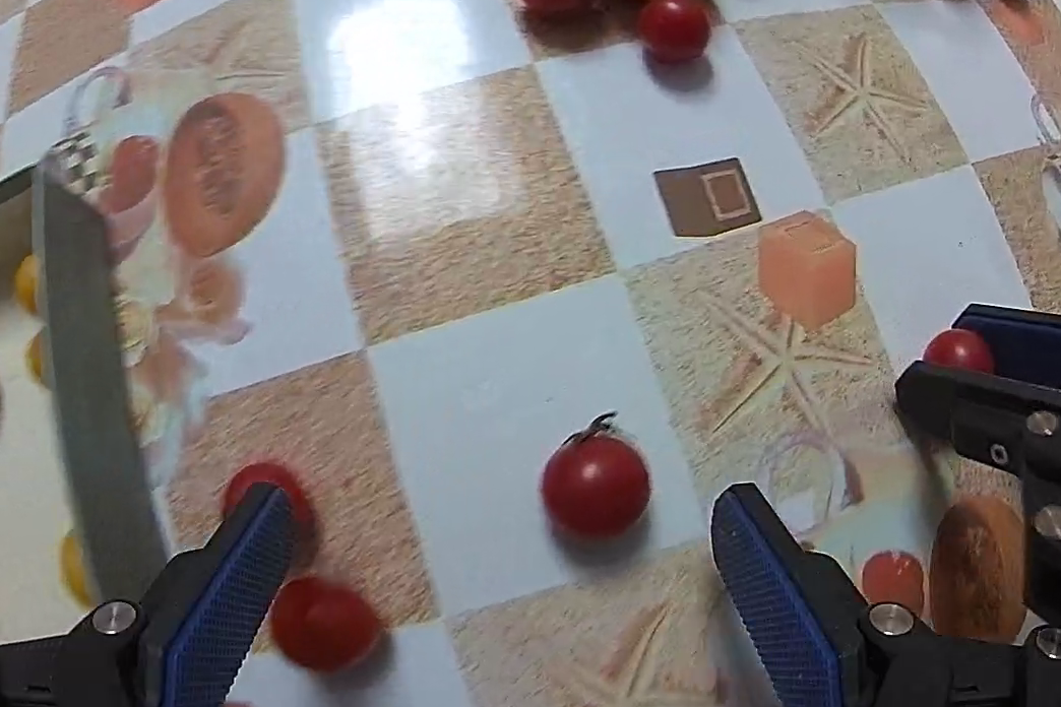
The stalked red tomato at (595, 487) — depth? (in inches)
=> 4.7 inches
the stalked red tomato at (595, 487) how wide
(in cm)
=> 2.3 centimetres
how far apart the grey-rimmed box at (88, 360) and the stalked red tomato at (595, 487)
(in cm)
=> 12.2 centimetres
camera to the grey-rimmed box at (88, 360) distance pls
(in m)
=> 0.130 metres
